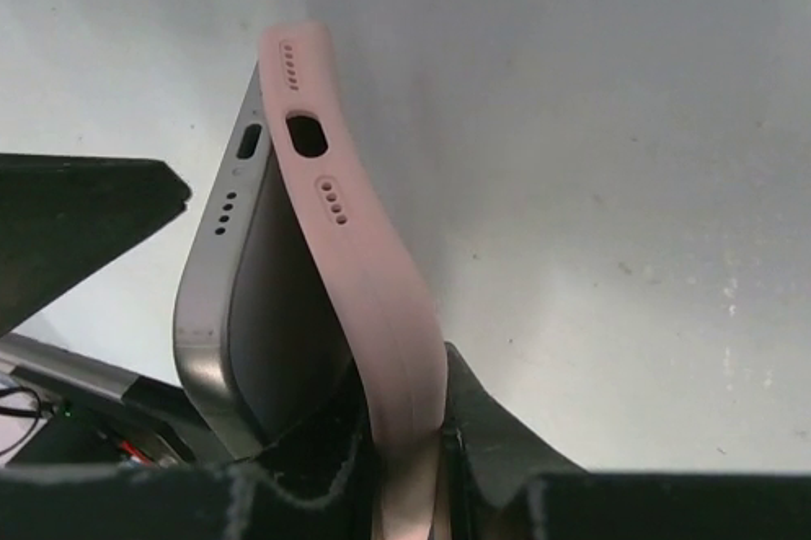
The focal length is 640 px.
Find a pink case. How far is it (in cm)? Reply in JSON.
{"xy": [371, 278], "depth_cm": 8.3}
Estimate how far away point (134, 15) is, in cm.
16.9
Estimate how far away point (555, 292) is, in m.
0.17
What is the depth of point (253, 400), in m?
0.10
